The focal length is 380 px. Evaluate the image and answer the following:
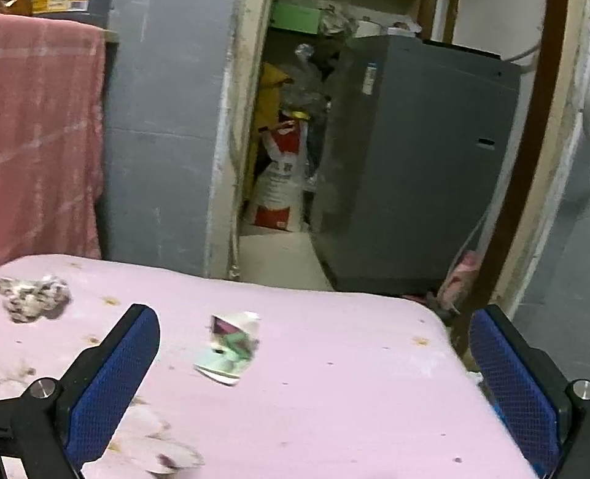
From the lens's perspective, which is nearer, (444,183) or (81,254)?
(81,254)

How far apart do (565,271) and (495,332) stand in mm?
934

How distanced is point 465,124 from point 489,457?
1037 mm

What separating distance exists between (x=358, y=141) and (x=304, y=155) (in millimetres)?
531

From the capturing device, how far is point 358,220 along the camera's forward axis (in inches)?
44.31

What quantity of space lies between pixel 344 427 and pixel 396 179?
0.938 m

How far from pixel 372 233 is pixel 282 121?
70.7cm

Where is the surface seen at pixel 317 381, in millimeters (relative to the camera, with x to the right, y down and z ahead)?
(15, 105, 264)

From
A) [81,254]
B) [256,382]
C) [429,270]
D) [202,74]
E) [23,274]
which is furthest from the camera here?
[429,270]

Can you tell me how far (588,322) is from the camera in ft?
2.216

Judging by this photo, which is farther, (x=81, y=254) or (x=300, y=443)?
(x=81, y=254)

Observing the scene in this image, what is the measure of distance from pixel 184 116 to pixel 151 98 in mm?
68

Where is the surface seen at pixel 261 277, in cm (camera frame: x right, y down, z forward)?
(-11.8, 13.5, 131.7)

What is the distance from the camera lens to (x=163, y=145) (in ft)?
2.062

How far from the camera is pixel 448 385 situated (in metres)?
0.263

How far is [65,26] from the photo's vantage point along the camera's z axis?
0.352 metres

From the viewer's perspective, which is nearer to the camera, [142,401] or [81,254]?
[142,401]

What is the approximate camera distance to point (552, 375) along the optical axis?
6.8cm

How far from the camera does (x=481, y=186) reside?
3.673ft

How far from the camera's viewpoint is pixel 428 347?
1.001 feet

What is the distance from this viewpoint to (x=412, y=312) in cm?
35.5

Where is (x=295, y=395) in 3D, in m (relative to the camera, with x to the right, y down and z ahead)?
(-0.001, 0.110, 0.250)

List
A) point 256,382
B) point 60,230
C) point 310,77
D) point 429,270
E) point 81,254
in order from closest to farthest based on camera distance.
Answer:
point 256,382, point 60,230, point 81,254, point 429,270, point 310,77
